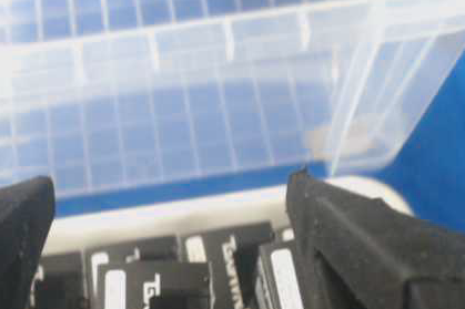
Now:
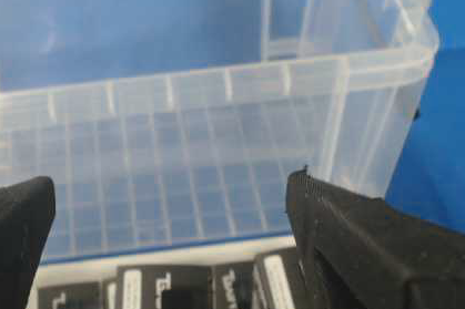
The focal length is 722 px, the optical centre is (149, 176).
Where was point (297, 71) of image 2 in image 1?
[318, 20]
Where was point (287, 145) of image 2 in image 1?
[301, 89]
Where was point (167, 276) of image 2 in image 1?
[155, 278]
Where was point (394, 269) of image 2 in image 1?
on the gripper
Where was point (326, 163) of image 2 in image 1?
[347, 108]
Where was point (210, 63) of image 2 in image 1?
out of view
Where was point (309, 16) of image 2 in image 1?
out of view
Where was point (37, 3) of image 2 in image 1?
out of view
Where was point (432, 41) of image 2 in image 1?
out of view
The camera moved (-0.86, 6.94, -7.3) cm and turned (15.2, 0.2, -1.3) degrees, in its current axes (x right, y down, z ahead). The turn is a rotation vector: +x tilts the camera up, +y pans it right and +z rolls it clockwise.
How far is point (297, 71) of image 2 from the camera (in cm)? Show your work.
Same point in image 1: (318, 20)
Lens distortion: small
With the camera's turn undone = (318, 20) rotated by (-15.2, -0.2, 1.3) degrees = (313, 218)
Parallax in y = 218 - 71 = 147 px
Pixels from centre = 218 - 176 = 42 px
Depth = (focal length · move down - pixels from centre · move ahead) / parallax = (722 · 6.94 - 42 · (-7.3)) / 147 = (5010.68 - (-306.6)) / 147 = 5317.28 / 147 = 36.2 cm
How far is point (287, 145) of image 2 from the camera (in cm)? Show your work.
Same point in image 1: (301, 89)
Lens distortion: small
With the camera's turn undone = (301, 89) rotated by (-15.2, -0.2, 1.3) degrees = (299, 285)
Parallax in y = 285 - 145 = 140 px
Pixels from centre = 285 - 176 = 109 px
Depth = (focal length · move down - pixels from centre · move ahead) / parallax = (722 · 6.94 - 109 · (-7.3)) / 140 = (5010.68 - (-795.7)) / 140 = 5806.38 / 140 = 41.5 cm
